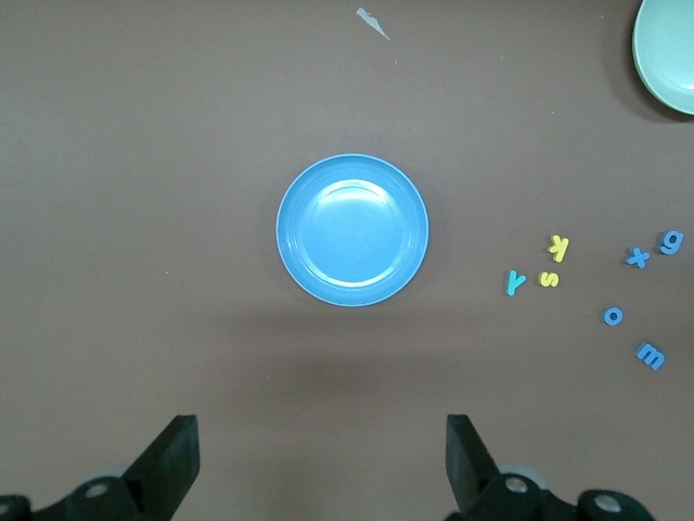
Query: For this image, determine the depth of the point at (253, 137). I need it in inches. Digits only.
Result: 21.8
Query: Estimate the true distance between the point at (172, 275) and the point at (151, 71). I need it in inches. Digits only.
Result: 10.6
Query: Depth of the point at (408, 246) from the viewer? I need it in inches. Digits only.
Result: 22.0
